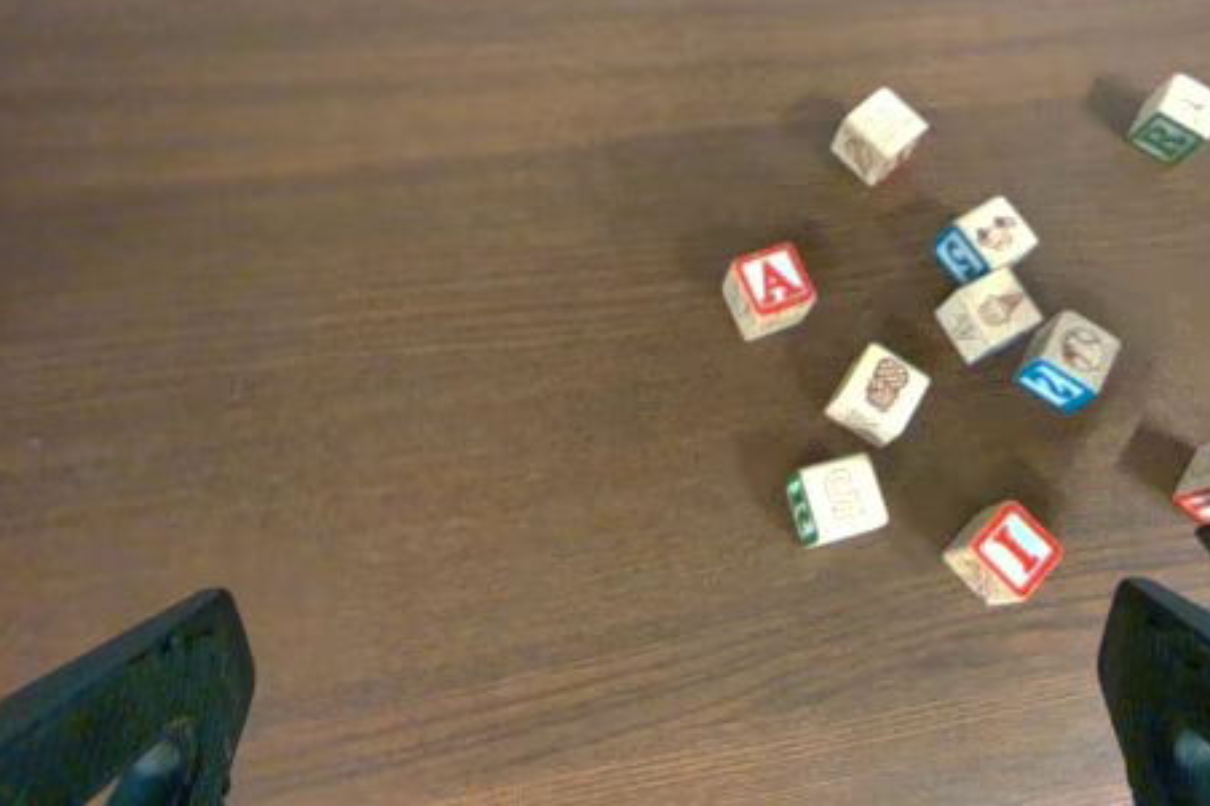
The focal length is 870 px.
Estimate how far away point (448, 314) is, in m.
0.401
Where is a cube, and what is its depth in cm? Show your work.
Pixel: (1069, 354)
Edges: (1047, 402), (1089, 318)
Size in pixels = √((1089 - 1047)² + (402 - 318)²) = 94 px
Real size ≈ 4.3 cm
Depth = focal length × real size / size in pixels = 870 × 4.3 / 94 = 39.8 cm
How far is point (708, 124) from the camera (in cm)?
45.7
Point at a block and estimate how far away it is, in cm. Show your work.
Pixel: (874, 405)
Edges: (857, 431), (900, 360)
Size in pixels = √((900 - 857)² + (431 - 360)²) = 83 px
Real size ≈ 3.6 cm
Depth = focal length × real size / size in pixels = 870 × 3.6 / 83 = 37.7 cm
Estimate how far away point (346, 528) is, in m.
0.361
